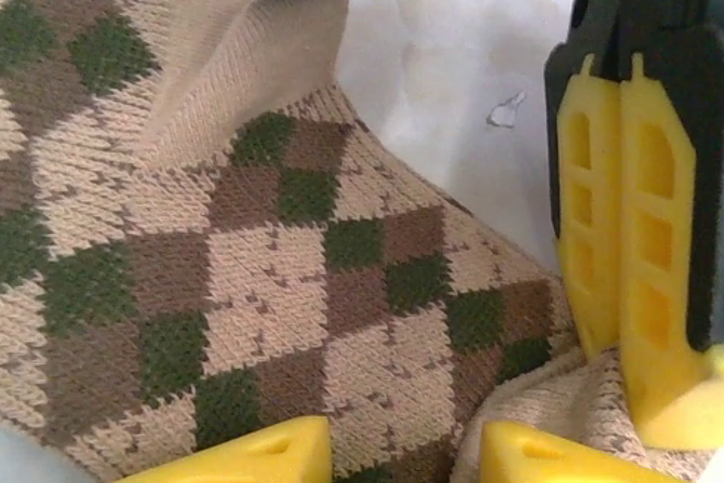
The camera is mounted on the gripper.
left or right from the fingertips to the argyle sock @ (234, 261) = left
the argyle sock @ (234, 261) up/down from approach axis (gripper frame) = 0.024 m up
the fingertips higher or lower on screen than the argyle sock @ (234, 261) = lower
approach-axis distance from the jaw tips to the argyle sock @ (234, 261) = 0.019 m
